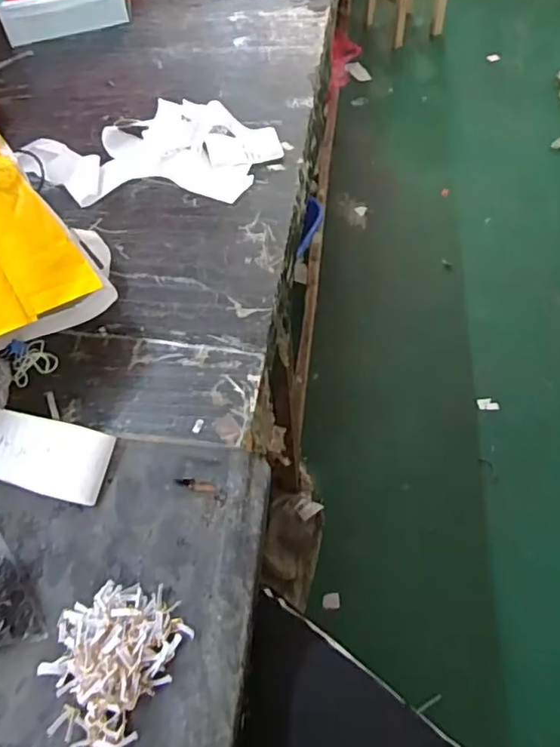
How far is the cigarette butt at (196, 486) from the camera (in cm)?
60.7
